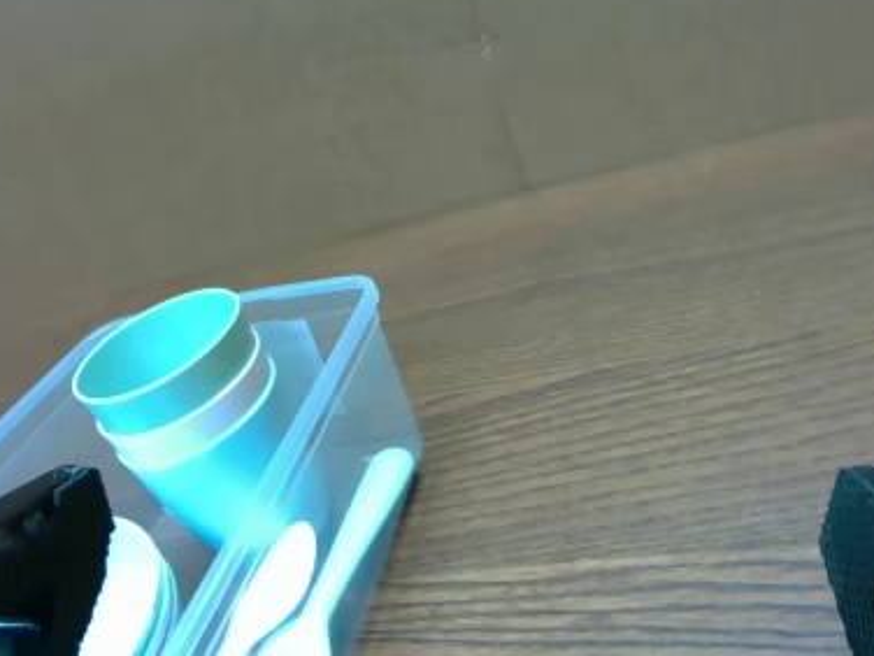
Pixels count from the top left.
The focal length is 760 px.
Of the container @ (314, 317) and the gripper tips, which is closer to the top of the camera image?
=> The container @ (314, 317).
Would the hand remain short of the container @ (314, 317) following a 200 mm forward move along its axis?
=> Yep.
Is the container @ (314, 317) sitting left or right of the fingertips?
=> left
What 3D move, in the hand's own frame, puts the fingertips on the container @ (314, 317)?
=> Left by 72 mm, down by 123 mm, forward by 253 mm.
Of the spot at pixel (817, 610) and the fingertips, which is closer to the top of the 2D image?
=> The fingertips.
